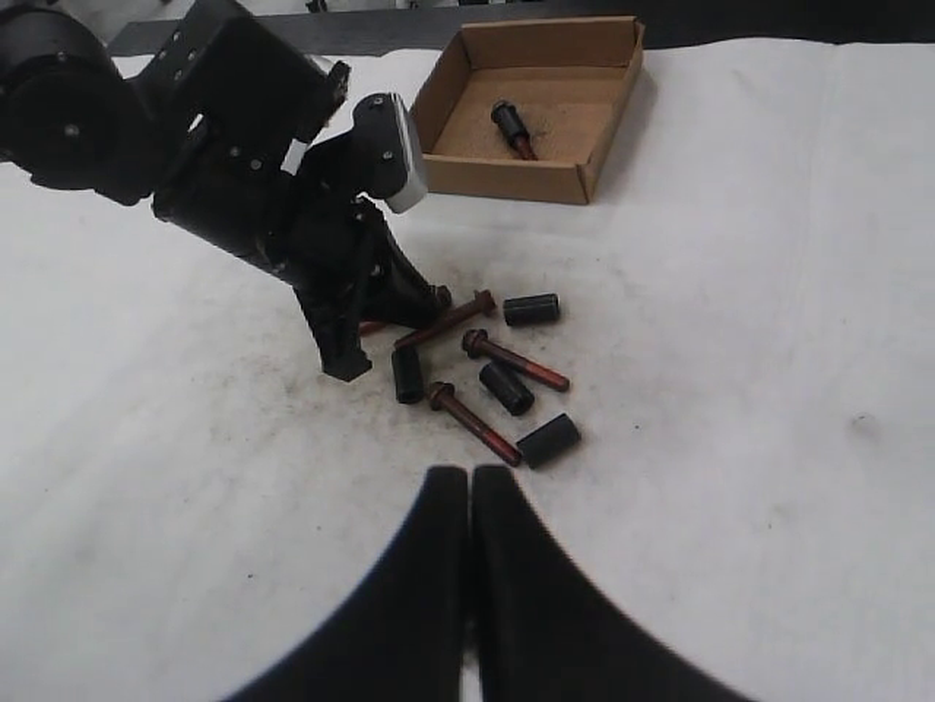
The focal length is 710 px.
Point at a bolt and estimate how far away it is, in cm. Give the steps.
Location: (443, 398)
Endpoints: (430, 386), (512, 465)
Size in the image = √((512 − 430)² + (465 − 386)²) = 114 px
Real size ≈ 7.2 cm
Distance = focal length × real size / size in the image = 710 × 7.2 / 114 = 44.8 cm
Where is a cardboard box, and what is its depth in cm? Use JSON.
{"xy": [566, 72], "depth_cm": 59.2}
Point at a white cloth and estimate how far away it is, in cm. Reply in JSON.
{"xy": [202, 490], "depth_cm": 47.0}
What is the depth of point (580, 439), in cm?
41.0
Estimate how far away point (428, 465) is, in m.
0.430
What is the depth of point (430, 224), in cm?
54.4
